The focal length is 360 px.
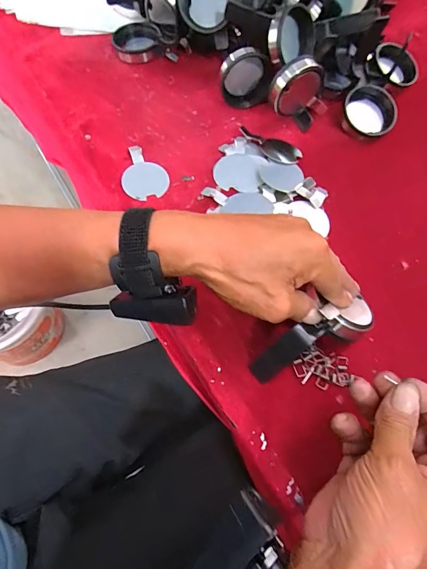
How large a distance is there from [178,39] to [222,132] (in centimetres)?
16.1

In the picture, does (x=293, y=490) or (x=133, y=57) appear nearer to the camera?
(x=293, y=490)

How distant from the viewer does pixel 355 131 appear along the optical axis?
480mm

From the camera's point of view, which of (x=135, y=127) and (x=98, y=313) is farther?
(x=98, y=313)

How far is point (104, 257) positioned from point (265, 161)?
0.26 meters

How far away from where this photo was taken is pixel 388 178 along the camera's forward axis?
0.45m

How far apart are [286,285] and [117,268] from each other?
12.2cm

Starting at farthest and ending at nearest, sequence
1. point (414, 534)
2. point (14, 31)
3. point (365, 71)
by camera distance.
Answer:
point (14, 31)
point (365, 71)
point (414, 534)

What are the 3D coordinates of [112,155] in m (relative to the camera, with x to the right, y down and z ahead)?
(-0.124, -0.158, 0.432)

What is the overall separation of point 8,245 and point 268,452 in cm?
26.1

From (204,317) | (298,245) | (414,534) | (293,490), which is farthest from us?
(204,317)

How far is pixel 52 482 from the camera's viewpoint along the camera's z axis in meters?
0.35

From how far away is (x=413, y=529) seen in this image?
0.643 ft

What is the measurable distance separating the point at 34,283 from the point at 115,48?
0.42 metres

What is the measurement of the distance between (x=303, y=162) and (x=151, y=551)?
0.47 m

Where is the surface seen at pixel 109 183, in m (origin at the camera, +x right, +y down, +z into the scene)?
(-0.121, -0.118, 0.413)

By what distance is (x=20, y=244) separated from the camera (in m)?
0.24

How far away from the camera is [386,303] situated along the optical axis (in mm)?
381

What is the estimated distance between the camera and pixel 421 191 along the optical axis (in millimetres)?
461

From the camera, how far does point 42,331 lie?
906 mm

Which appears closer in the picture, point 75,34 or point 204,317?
point 204,317

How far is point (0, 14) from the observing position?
0.54 metres

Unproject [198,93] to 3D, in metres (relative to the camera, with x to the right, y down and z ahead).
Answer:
(-0.021, -0.266, 0.496)
